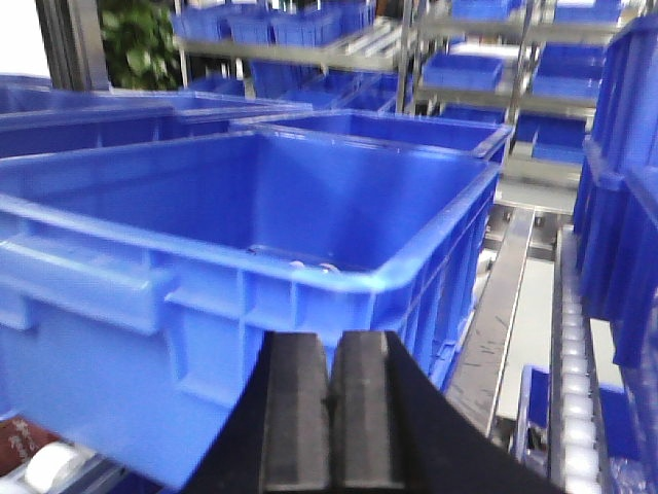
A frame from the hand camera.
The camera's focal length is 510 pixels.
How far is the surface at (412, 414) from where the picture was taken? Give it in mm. 84
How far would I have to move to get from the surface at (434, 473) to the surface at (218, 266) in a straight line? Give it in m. 0.175
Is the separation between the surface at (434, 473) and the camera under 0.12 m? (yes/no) yes
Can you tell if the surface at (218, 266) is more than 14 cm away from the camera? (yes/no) yes
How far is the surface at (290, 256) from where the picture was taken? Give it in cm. 68.8
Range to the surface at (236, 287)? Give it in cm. 23.0
